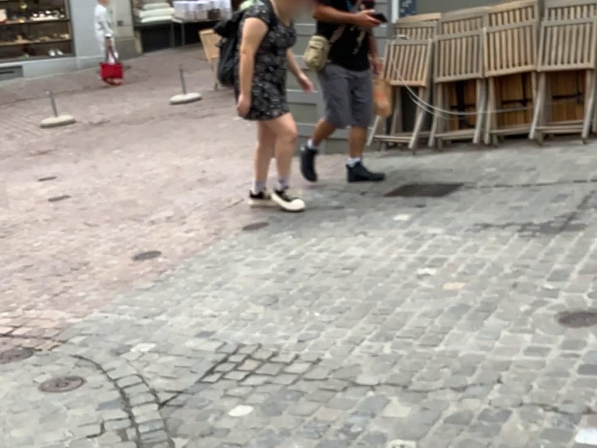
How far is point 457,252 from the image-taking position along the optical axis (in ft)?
15.5

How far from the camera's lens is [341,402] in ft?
10.5

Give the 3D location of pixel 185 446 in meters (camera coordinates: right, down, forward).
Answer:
(-0.37, 0.72, 3.01)

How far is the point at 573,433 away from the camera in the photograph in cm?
275

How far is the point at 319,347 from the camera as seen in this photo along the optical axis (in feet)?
12.4

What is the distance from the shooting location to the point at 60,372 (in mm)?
3863

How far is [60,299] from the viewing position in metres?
4.98

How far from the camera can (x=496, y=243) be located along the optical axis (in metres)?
4.77

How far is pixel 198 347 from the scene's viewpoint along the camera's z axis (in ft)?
13.0

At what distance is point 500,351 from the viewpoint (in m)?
3.44
